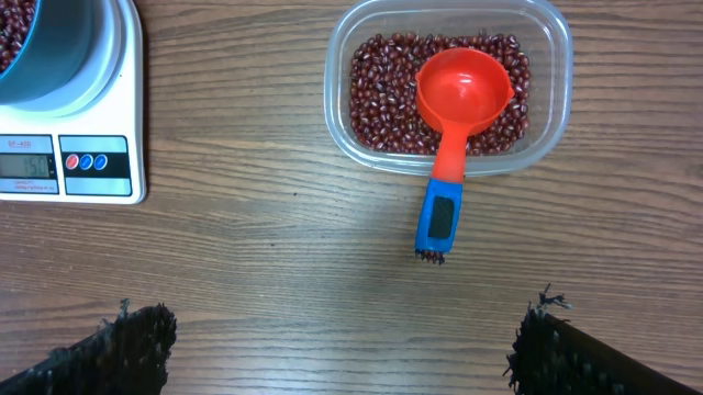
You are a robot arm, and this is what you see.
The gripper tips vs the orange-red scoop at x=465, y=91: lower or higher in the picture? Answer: lower
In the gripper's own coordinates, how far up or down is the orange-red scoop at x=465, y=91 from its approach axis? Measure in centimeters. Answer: up: 3 centimeters
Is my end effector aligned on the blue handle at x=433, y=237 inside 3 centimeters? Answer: no
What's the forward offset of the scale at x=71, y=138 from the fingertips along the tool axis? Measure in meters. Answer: ~0.24 meters
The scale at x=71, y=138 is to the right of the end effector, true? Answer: no
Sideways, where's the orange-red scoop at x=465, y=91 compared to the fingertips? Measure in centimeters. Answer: right: 9 centimeters
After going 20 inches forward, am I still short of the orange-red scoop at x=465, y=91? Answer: no
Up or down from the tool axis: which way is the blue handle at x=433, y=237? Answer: down
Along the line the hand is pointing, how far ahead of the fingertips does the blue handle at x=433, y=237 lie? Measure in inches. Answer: ~5 inches
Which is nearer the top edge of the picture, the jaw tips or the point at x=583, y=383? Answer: the jaw tips
